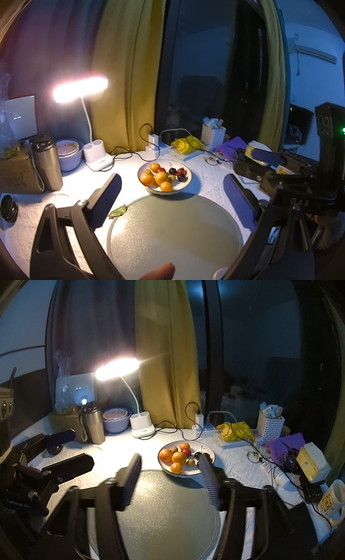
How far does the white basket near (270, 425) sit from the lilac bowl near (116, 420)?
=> 0.631 m
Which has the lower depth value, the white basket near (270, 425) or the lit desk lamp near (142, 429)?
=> The white basket
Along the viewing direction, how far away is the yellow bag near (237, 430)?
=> 0.457 m
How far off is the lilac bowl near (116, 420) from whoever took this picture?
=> 0.529 m
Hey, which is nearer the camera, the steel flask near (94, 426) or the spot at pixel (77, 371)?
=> The steel flask near (94, 426)
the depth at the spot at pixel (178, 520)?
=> 0.231 m
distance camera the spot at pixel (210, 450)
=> 0.423 m
